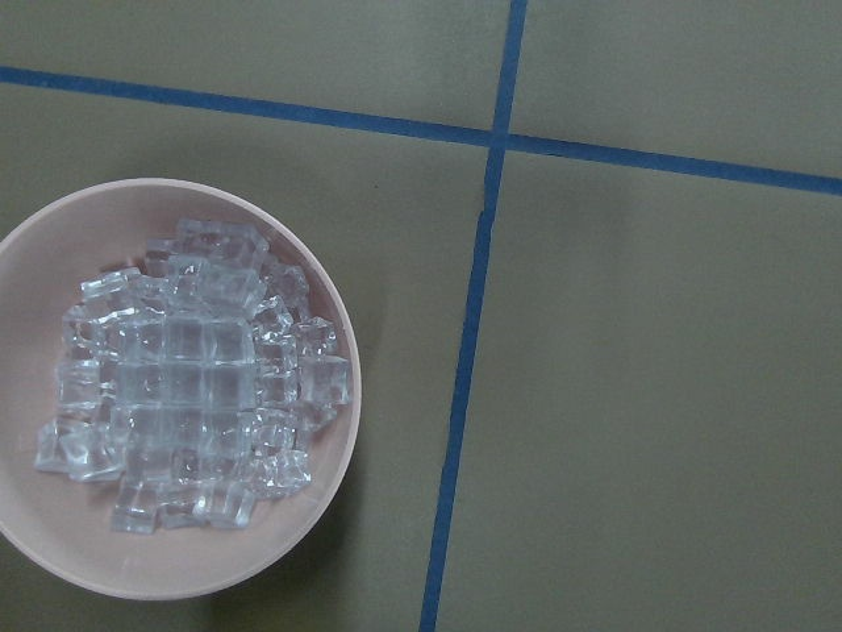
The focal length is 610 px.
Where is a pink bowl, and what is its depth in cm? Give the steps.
Location: (98, 229)
Edges: (180, 181), (180, 597)
Apparent span = 597 − 181 = 416 px
Real span ≈ 19.8 cm
Distance from the camera = focal length × real span / apparent span = 610 × 19.8 / 416 = 29.0 cm
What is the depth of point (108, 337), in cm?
33.3
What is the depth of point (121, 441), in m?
0.329
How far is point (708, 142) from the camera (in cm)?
37.6
